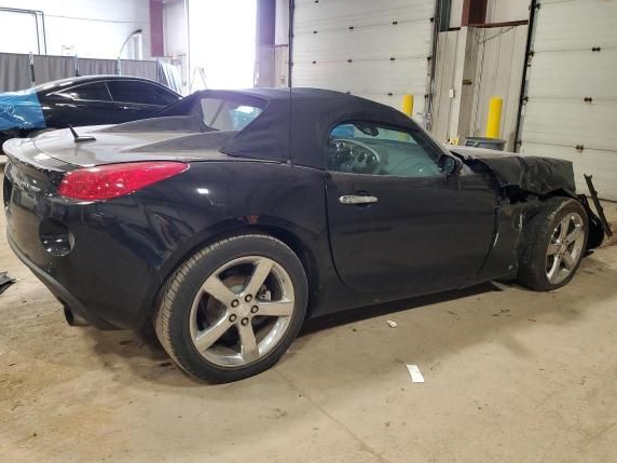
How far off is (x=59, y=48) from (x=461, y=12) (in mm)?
15092

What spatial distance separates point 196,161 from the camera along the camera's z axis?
223 centimetres

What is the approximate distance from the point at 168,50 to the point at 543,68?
16012 mm

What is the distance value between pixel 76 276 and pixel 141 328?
0.38m

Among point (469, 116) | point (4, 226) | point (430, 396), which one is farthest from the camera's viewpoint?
point (469, 116)

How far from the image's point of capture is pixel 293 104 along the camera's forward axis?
104 inches

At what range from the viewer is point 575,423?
226 cm

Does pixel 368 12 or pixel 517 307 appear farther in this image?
pixel 368 12

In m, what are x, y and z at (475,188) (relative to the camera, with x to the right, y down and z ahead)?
(0.99, -0.26, 3.14)

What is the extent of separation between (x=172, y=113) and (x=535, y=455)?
2914 millimetres

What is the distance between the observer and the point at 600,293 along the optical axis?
12.7 feet

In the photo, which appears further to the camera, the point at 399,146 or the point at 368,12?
the point at 368,12

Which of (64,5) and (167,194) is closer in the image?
(167,194)

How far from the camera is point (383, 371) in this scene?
2.62 m

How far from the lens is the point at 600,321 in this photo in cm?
337

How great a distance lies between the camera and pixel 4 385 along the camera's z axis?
2339mm

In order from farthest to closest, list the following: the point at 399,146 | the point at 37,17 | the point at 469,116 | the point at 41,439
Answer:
the point at 37,17 > the point at 469,116 > the point at 399,146 > the point at 41,439

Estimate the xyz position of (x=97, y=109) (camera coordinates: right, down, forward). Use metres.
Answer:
(-3.25, -1.88, 8.04)

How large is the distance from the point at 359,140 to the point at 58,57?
486 inches

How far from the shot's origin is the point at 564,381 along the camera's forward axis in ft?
8.55

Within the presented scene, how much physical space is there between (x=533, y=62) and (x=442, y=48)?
79.5 inches

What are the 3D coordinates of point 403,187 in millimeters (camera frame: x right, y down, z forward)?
(509, -236, 2805)

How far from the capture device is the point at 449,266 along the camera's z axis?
3.09m
